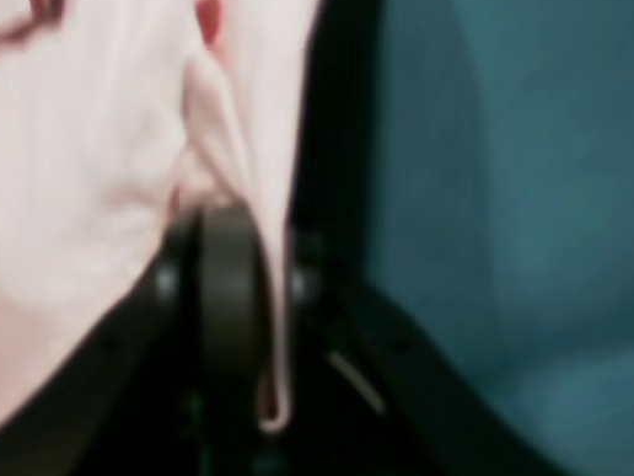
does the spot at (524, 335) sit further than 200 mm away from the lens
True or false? False.
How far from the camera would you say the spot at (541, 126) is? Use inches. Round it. I'd say 5 in.
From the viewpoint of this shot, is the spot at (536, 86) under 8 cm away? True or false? False.
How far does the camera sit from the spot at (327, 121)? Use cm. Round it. It's roughly 15 cm from the lens.
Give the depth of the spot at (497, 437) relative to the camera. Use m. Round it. It's roughly 0.07 m from the lens.
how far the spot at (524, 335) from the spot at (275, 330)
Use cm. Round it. approx 4 cm
